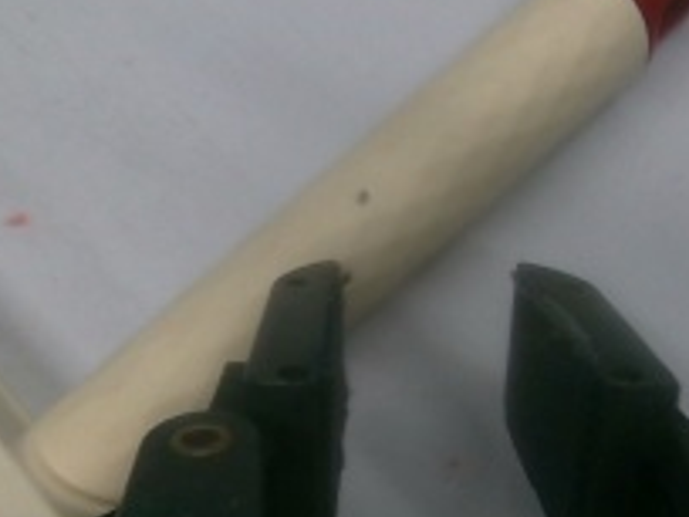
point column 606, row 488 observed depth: 7.2cm
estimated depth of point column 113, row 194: 13.7cm
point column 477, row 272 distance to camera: 12.9cm
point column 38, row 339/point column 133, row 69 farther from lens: point column 133, row 69
